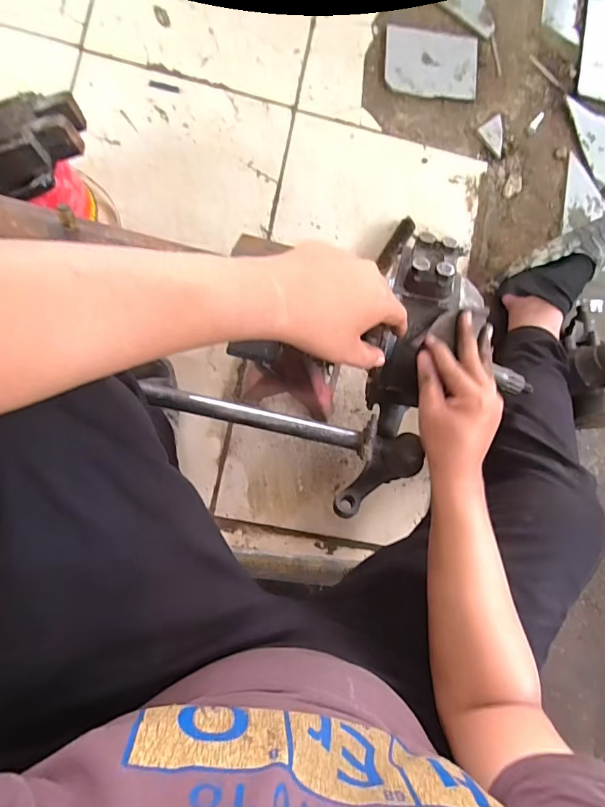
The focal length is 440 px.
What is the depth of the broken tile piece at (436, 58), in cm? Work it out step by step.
Edges: (384, 63), (477, 63)
Real span ~ 18.3 cm
Apparent span = 477 - 384 = 93 px
Distance = focal length * real span / apparent span = 440 * 18.3 / 93 = 86.6 cm
